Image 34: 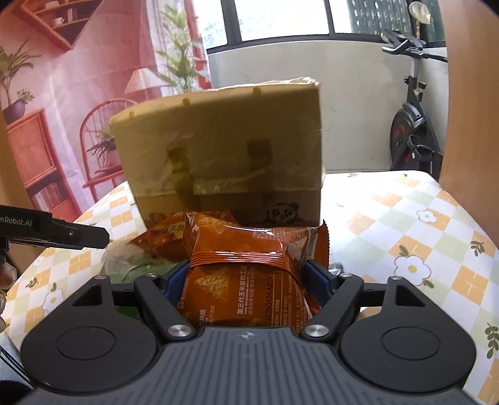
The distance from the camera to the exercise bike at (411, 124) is 39.5 inches.
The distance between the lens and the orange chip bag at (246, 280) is 4.3 inches.
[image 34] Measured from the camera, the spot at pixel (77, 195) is 34.2 inches away.
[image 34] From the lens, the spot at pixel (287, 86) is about 8.9 inches away.
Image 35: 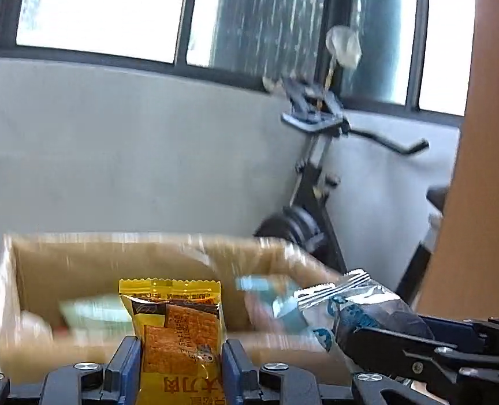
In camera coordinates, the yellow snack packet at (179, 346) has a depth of 5.5 inches.
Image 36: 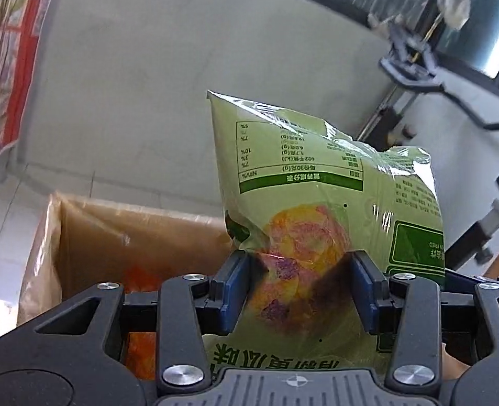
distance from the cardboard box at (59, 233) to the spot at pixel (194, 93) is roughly 51.1 inches
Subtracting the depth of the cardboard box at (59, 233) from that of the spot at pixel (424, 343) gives -7.3 inches.
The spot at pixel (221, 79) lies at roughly 57.7 inches from the camera.
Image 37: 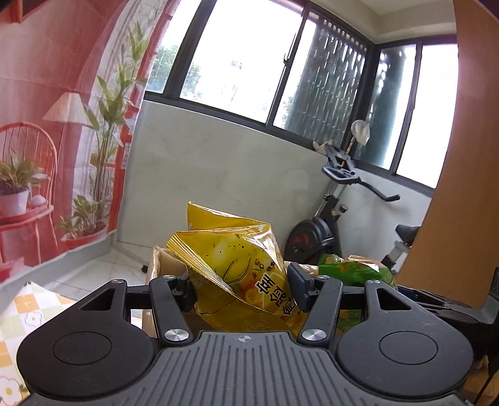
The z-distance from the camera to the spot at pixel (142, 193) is 55.5 inches.
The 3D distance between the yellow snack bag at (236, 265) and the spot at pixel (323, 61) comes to 79.6 inches.
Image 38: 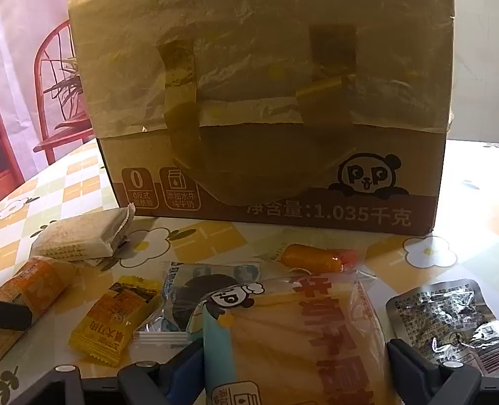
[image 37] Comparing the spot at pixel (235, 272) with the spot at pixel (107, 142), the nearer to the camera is the spot at pixel (235, 272).
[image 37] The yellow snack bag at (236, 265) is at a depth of 5.0 inches.
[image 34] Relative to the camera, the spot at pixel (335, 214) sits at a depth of 14.8 inches.
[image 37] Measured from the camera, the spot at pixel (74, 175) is 31.6 inches away.
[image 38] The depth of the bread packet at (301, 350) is 4.5 inches.
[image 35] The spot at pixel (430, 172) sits 53.0 inches from the camera.
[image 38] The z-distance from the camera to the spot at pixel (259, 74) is 9.3 inches.
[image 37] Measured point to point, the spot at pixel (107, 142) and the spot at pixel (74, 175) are 9.1 inches apart.
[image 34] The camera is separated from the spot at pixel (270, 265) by 4.4 inches.
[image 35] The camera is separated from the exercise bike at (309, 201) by 59.3 inches.
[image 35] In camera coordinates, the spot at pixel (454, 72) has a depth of 57.1 inches.
